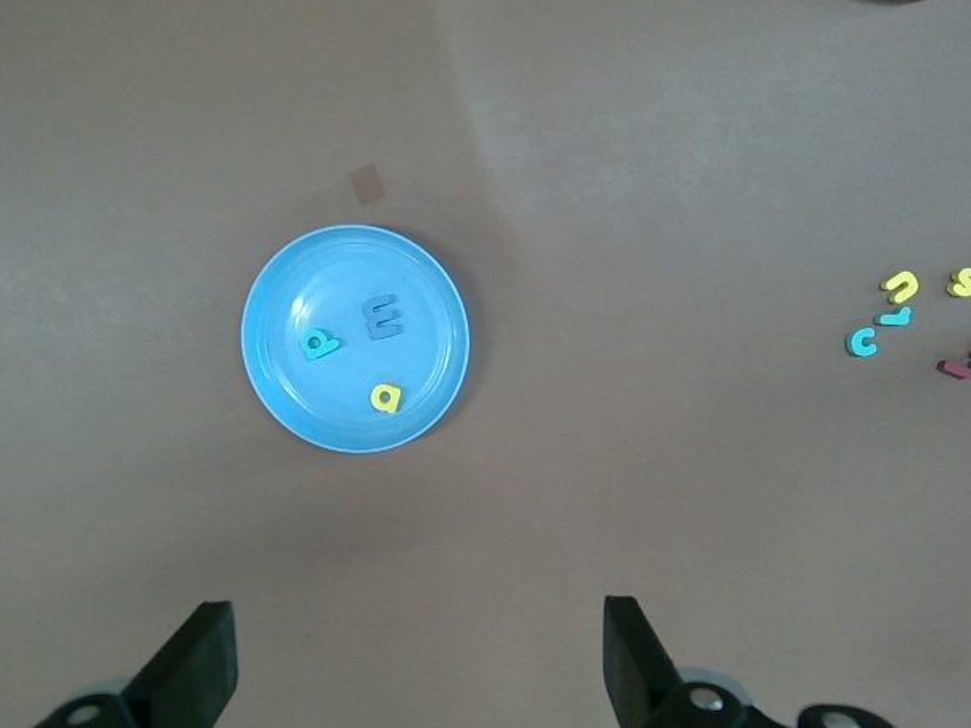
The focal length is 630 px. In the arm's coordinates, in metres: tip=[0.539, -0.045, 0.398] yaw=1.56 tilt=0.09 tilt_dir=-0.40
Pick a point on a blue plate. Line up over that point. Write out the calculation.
Blue plate: at (354, 319)
Going straight down, the gripper lands at: (464, 373)
Error right in the image ≈ -0.097 m
Error up in the image ≈ 0.048 m
Image right, in the arm's axes = (cos(yaw), sin(yaw)) = (cos(1.56), sin(1.56)) = (0.011, 1.000)
Image up, in the arm's axes = (-sin(yaw), cos(yaw)) = (-1.000, 0.011)
Move = error right · image right + error up · image up = -0.097 · (0.011, 1.000) + 0.048 · (-1.000, 0.011) = (-0.049, -0.096) m
Target = tip + move = (0.539, -0.045) + (-0.049, -0.096) = (0.490, -0.141) m
Length of the move = √((-0.049)² + (-0.096)²) = 0.108 m
Lined up to begin with (within 0.02 m)? 0.108 ≥ 0.02, so no
